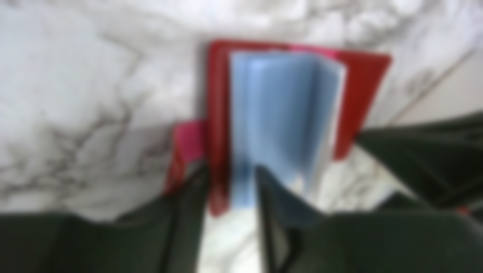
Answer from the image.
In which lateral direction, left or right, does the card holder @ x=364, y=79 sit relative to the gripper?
right
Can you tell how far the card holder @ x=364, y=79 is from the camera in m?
0.191 m
